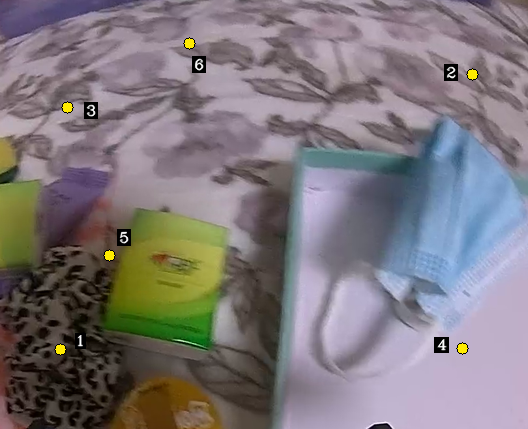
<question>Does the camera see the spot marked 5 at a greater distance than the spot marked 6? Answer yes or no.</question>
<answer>No.</answer>
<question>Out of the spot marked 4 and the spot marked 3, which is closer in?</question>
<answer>spot marked 4</answer>
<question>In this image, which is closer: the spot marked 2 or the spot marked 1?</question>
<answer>spot marked 1</answer>
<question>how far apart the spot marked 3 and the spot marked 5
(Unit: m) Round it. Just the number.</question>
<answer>0.16</answer>
